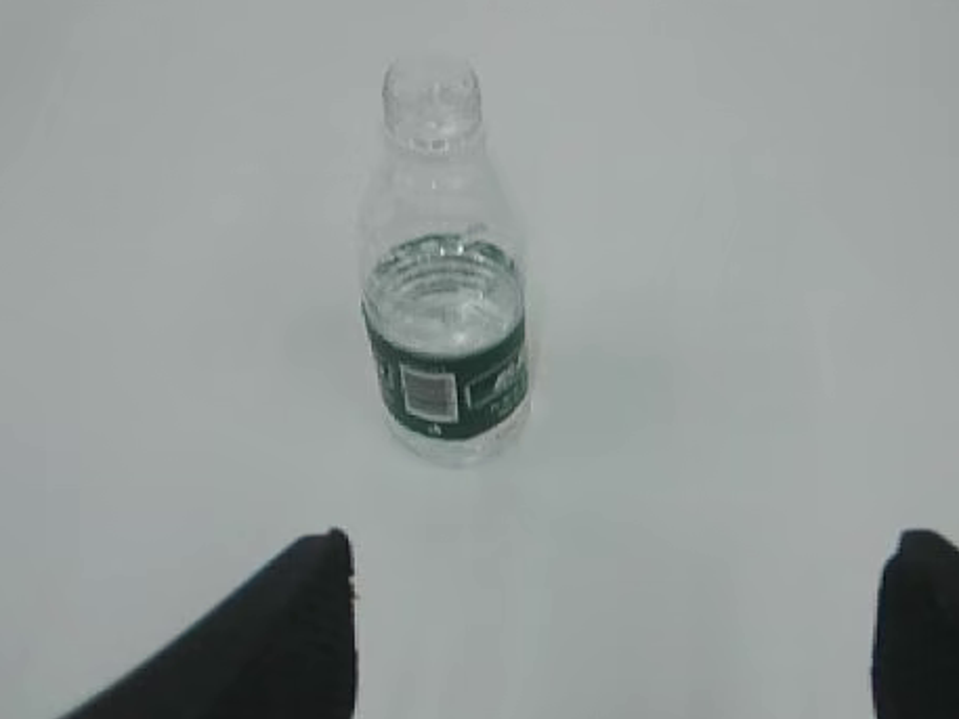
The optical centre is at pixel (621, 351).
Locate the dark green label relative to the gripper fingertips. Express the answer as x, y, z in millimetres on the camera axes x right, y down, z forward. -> (-61, -8, 263)
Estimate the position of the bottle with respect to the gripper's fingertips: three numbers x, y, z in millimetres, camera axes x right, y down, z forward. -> (-59, -64, 221)
